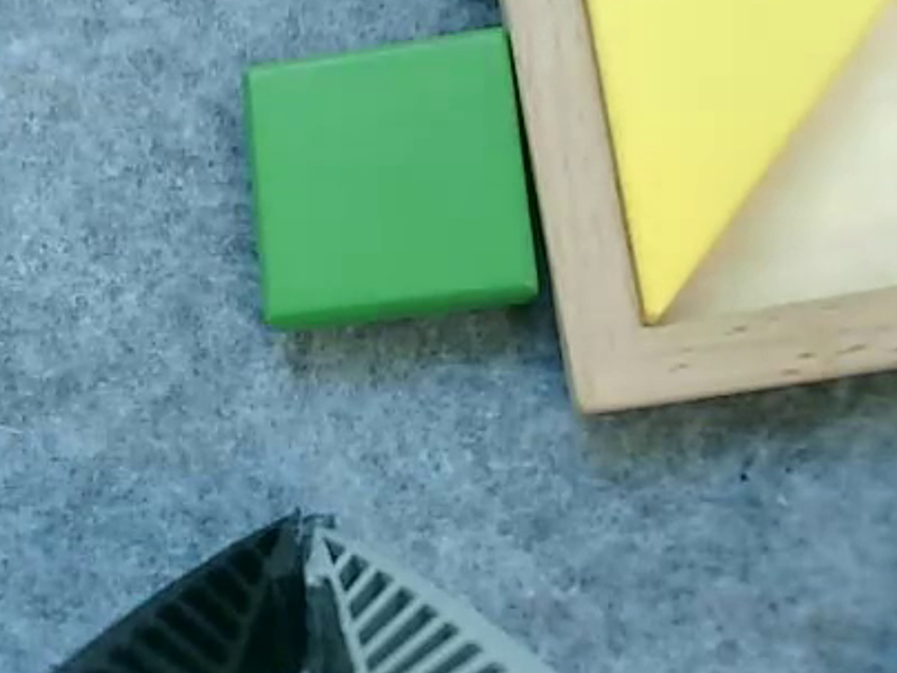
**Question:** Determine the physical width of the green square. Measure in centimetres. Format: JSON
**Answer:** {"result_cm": 3}

